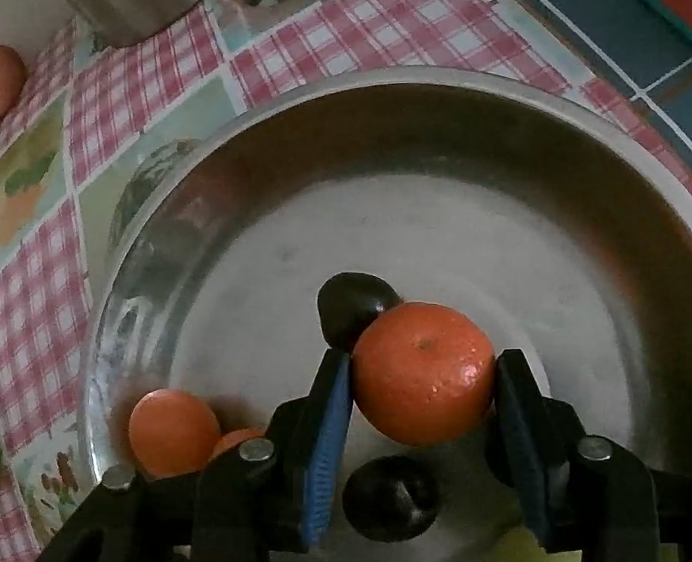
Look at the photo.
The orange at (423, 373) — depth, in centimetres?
About 10.9 centimetres from the camera.
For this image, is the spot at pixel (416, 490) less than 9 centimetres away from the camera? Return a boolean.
false
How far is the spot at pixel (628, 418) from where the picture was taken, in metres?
It's 0.118 metres away.
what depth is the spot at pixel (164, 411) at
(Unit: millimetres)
Roughly 146 millimetres.
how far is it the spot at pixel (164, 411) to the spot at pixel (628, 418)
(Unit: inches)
Close to 5.9 inches.
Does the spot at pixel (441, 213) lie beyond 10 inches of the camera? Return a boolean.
false
